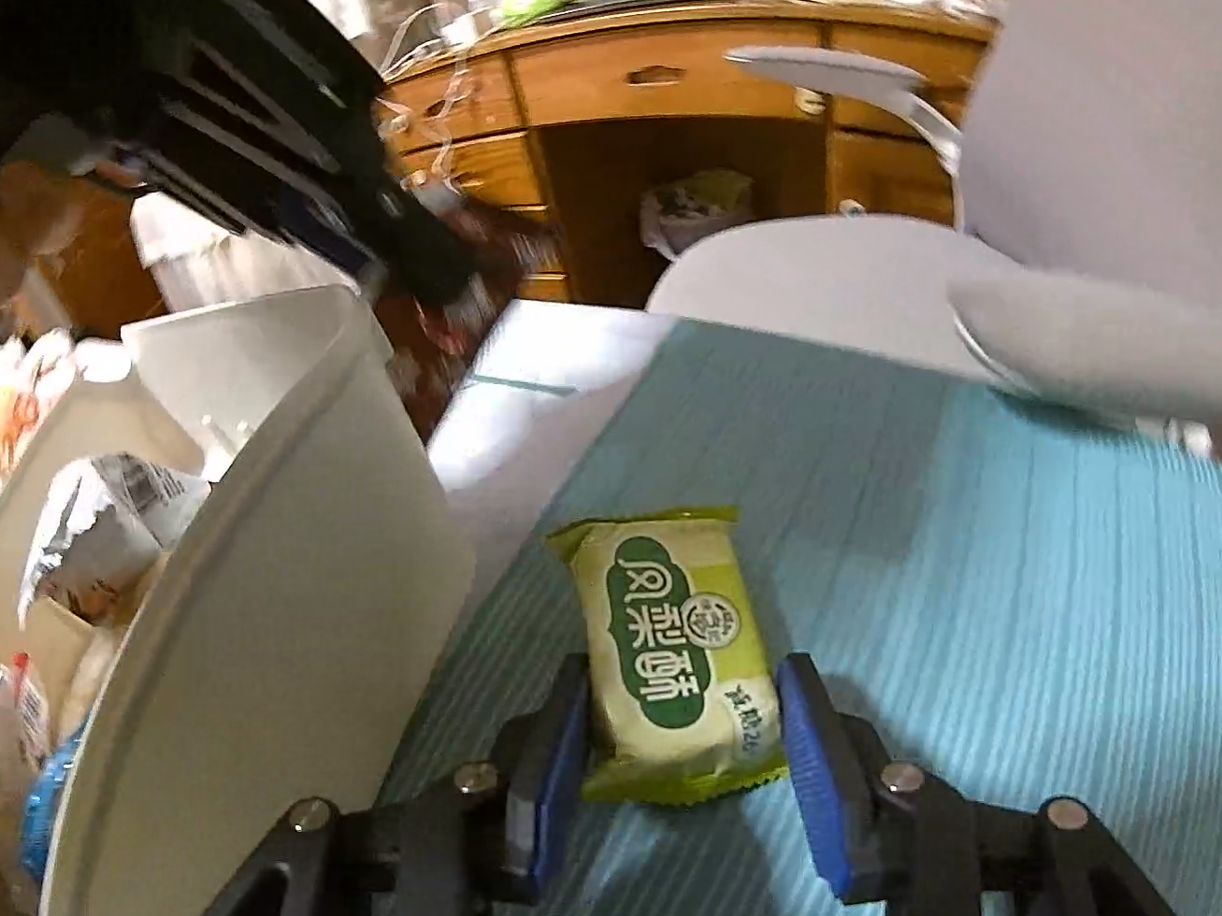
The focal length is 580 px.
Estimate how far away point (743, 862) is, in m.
0.11
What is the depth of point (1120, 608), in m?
0.13
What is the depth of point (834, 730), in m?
0.09
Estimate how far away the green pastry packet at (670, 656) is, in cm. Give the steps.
Physical size ≈ 3.8 cm
Opposite edges: (588, 669), (764, 643)
Size in the image = √((764 − 588)² + (669 − 643)²) = 178 px
Distance from the camera = focal length × physical size ÷ size in the image = 580 × 3.8 ÷ 178 = 12.4 cm
